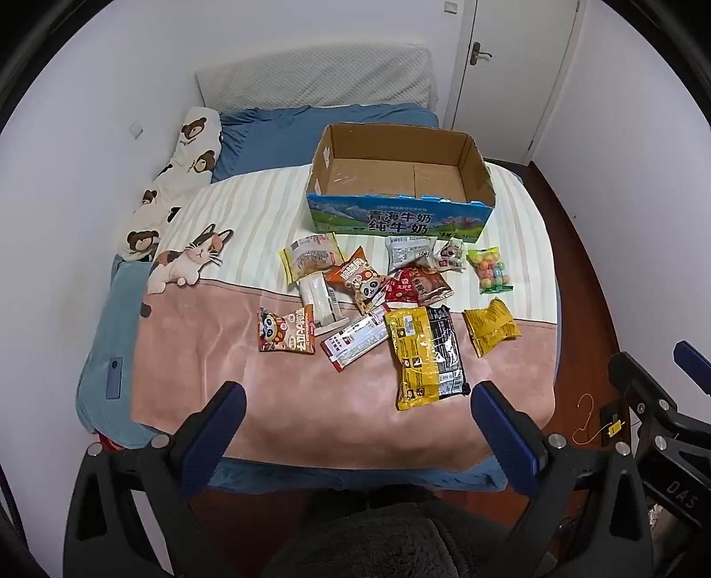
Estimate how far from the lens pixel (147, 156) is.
Roughly 816 millimeters.
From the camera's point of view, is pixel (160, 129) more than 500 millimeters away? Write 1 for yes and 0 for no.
1
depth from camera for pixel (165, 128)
Roughly 871 millimeters.
